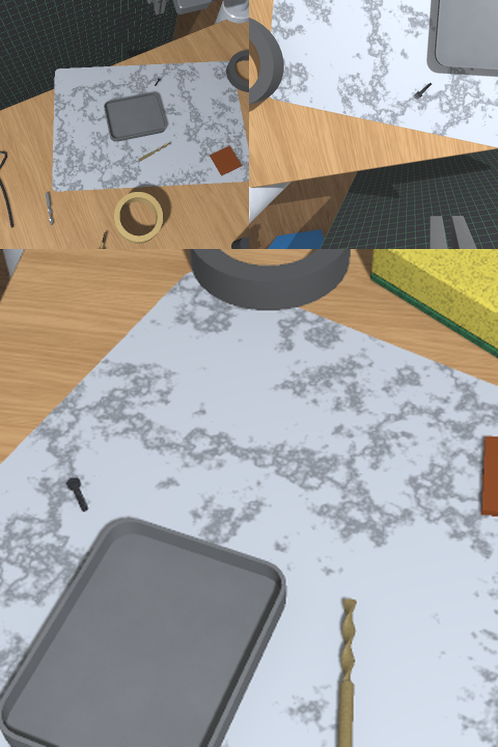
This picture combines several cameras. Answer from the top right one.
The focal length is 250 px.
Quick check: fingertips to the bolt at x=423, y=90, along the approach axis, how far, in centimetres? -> 20.7 cm.
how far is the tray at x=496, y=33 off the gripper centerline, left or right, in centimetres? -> Right: 8.1 cm.
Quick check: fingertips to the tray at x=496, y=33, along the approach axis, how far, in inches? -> 8.4 in.
